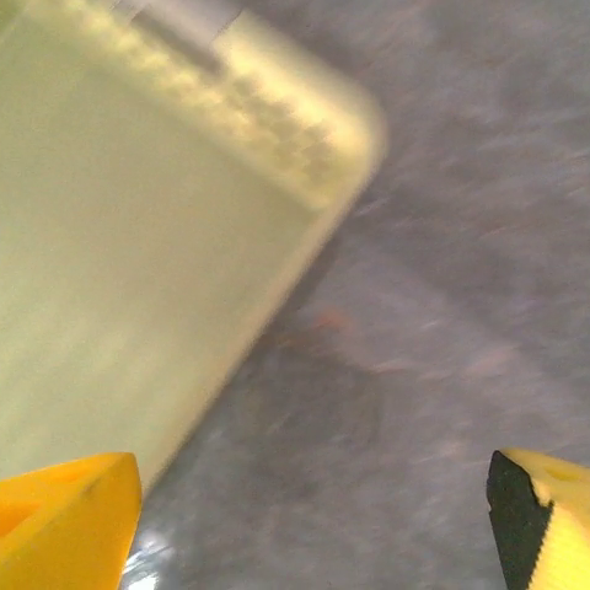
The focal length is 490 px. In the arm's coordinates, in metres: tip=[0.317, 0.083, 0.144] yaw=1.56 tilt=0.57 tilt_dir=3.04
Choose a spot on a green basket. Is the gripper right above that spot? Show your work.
Green basket: at (97, 246)
Where the gripper would land: (294, 403)
Gap right in the image ≈ -0.094 m
Gap up in the image ≈ 0.075 m
Image right, in the arm's axes = (cos(yaw), sin(yaw)) = (cos(1.56), sin(1.56)) = (0.011, 1.000)
Image up, in the arm's axes = (-sin(yaw), cos(yaw)) = (-1.000, 0.011)
Move = gap right × image right + gap up × image up = -0.094 × (0.011, 1.000) + 0.075 × (-1.000, 0.011) = (-0.076, -0.093) m
Goal = tip + move = (0.317, 0.083) + (-0.076, -0.093) = (0.241, -0.010) m
Length of the move = √((-0.076)² + (-0.093)²) = 0.120 m
Lined up (within 0.02 m)? 0.120 ≥ 0.02, so no
